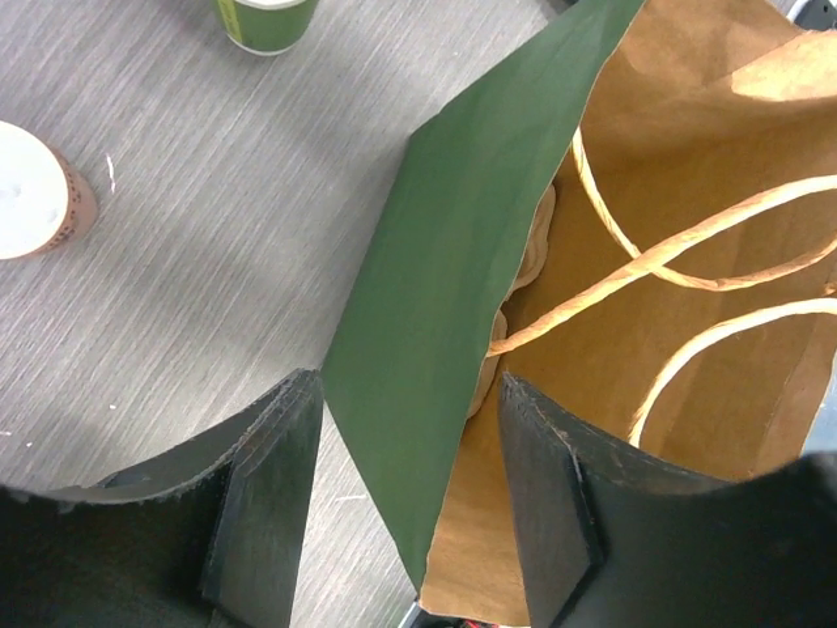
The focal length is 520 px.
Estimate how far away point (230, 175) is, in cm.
36.3
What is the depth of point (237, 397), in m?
0.379
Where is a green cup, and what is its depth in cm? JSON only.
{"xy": [266, 26], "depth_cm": 29.8}
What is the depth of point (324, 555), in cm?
41.0
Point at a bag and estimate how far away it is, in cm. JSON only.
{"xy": [710, 110], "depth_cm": 21.2}
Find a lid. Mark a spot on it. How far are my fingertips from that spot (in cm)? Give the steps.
Where the fingertips would meet: pixel (408, 379), depth ~ 14.9 cm
Lid: pixel (33, 183), depth ~ 25.6 cm
Ahead = object depth - fingertip depth = 25.6 - 14.9 = 10.7 cm
Right of the fingertips ~ -19.2 cm
Down from the fingertips ~ -8.5 cm
Distance = sqrt(ahead**2 + right**2 + down**2) = sqrt(10.7**2 + (-19.2)**2 + (-8.5)**2) = 23.6 cm
